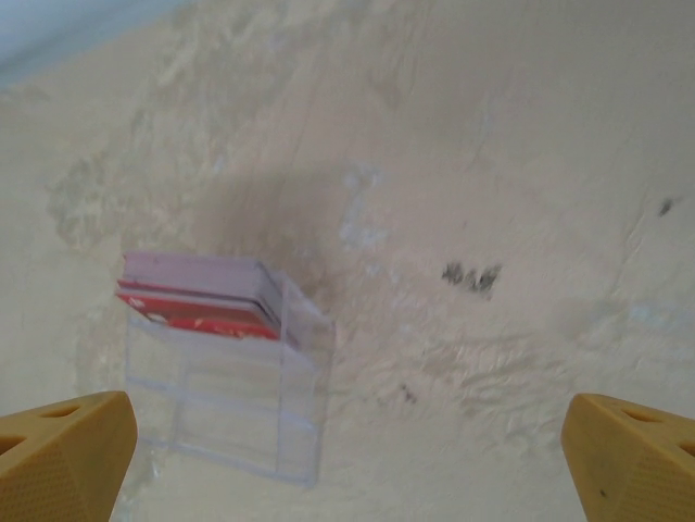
Operator: From the point of view of a person staring straight into this camera, is the red cards @ (201, 308) toward their left or right?
Robot: right
Operator: Of the right or left border of the picture, which does the holder @ (227, 408) sit nearer to?
Robot: left
